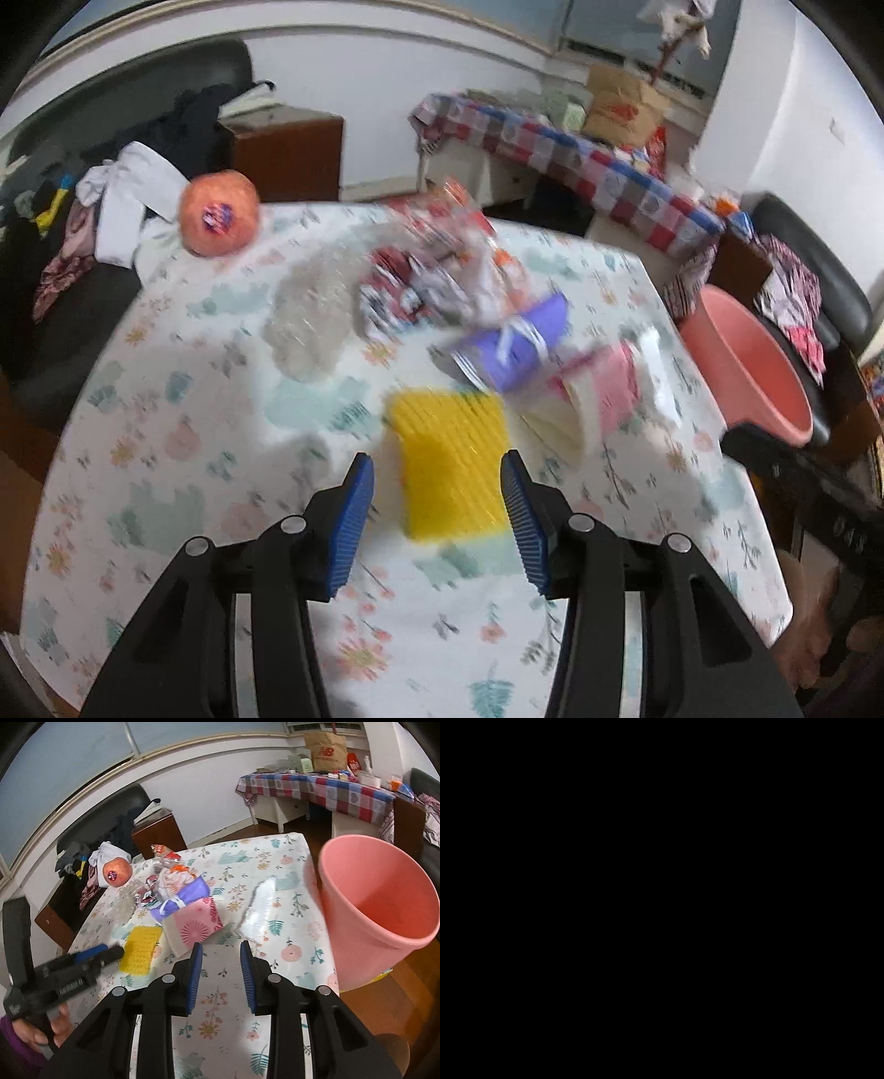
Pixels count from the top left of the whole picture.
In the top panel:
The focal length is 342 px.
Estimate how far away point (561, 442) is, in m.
0.191
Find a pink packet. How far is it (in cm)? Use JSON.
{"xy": [614, 381], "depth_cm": 18.5}
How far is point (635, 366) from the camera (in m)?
0.202
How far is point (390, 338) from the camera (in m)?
0.219
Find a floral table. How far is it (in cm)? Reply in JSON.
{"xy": [166, 497], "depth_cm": 12.4}
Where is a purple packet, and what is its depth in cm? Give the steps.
Location: (514, 348)
Edges: (503, 324), (531, 380)
Size in pixels = sqrt((531 - 503)^2 + (380 - 324)^2) = 63 px
True size ≈ 3.9 cm
Depth = focal length * true size / size in pixels = 342 * 3.9 / 63 = 21.2 cm
